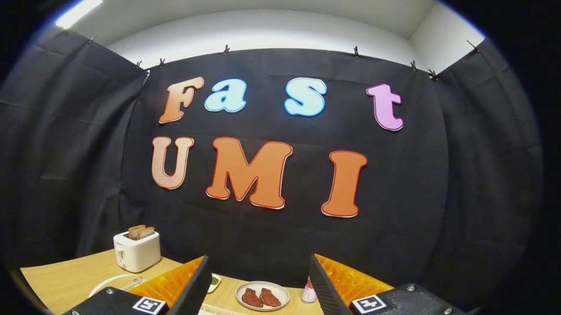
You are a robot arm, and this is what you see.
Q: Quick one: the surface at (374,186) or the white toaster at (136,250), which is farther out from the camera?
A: That's the surface at (374,186).
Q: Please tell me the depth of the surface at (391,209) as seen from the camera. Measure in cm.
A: It's roughly 68.5 cm from the lens.
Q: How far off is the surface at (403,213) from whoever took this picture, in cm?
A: I'd estimate 67.2 cm.
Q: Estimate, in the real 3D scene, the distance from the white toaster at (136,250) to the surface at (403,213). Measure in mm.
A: Looks like 1062 mm.
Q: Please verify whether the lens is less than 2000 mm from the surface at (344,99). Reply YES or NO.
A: YES
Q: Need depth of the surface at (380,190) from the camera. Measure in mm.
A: 711 mm or so.
